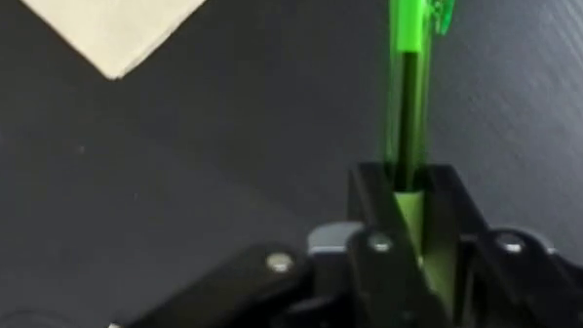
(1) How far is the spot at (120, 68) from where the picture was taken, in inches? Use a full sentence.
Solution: In camera coordinates, the spot at (120, 68) has a depth of 12.6 in.
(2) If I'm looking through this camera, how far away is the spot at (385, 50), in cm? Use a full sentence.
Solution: Seen from the camera, the spot at (385, 50) lies at a depth of 30.5 cm.
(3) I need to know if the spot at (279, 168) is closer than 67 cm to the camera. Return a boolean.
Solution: true
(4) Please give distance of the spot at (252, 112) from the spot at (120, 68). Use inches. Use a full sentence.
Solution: The actual distance between the spot at (252, 112) and the spot at (120, 68) is close to 2.5 in.
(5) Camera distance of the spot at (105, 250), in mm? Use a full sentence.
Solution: The estimated depth of the spot at (105, 250) from the camera is 386 mm.
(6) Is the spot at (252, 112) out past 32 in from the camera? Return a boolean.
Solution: false
